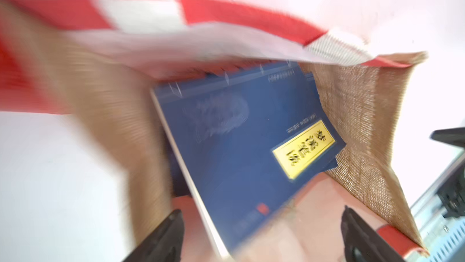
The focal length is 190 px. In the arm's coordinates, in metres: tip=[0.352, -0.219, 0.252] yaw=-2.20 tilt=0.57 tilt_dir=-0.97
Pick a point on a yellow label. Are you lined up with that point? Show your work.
Yellow label: pixel (297, 153)
Going straight down, the gripper lands at: (243, 180)
Gap right in the picture ≈ 0.062 m
Gap up in the picture ≈ 0.015 m
Picture right, in the arm's axes = (cos(yaw), sin(yaw)) = (cos(-2.20), sin(-2.20)) = (-0.589, -0.808)
Picture up, in the arm's axes = (-sin(yaw), cos(yaw)) = (0.808, -0.589)
Move = gap right × picture right + gap up × picture up = 0.062 × (-0.589, -0.808) + 0.015 × (0.808, -0.589) = (-0.024, -0.059) m
New position = tip + move = (0.352, -0.219) + (-0.024, -0.059) = (0.328, -0.278) m
Length of the move = √((-0.024)² + (-0.059)²) = 0.064 m
Lined up (within 0.02 m)? 0.064 ≥ 0.02, so no
